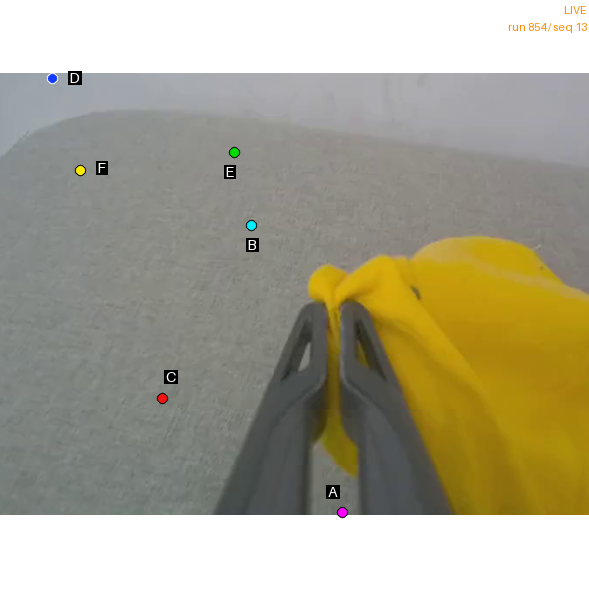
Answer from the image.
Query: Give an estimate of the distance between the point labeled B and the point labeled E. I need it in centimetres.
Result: 8.8 cm
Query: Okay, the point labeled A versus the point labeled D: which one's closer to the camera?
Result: the point labeled A
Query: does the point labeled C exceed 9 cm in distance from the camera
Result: yes
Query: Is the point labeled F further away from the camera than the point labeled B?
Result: yes
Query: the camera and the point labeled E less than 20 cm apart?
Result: no
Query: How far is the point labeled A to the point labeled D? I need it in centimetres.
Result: 59.2 cm
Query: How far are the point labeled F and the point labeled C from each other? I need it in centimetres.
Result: 19.7 cm
